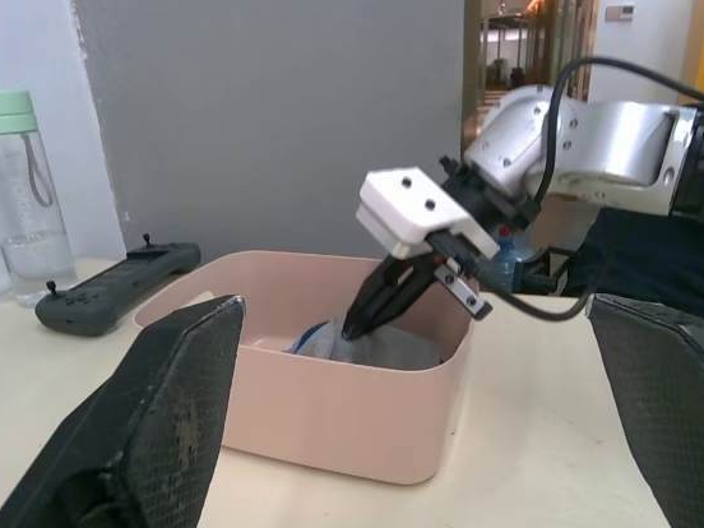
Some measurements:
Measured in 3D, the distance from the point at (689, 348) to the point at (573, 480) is two hundred ninety-six millimetres.
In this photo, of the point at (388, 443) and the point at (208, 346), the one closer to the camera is the point at (208, 346).
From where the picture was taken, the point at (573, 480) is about three hundred twenty-one millimetres away.
